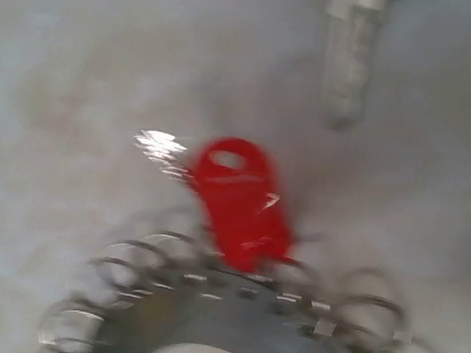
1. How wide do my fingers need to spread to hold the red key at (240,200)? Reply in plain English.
2.0 cm
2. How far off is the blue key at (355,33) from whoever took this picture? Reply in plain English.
Its depth is about 11.7 cm.
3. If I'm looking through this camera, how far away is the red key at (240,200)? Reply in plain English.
Looks like 12.0 cm.
